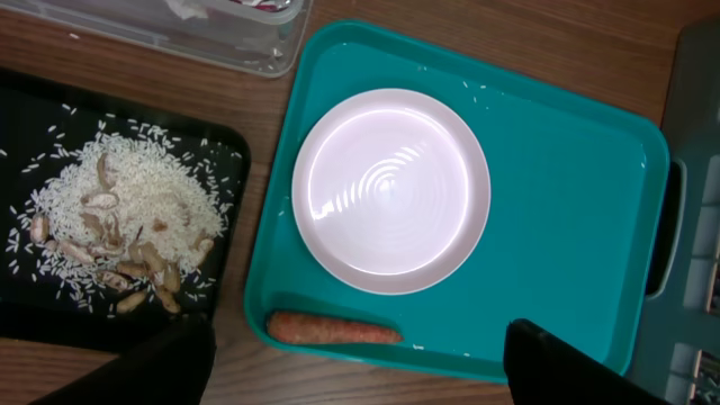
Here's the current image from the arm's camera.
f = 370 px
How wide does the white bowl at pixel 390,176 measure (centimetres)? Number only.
18.9
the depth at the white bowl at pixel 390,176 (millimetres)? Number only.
349
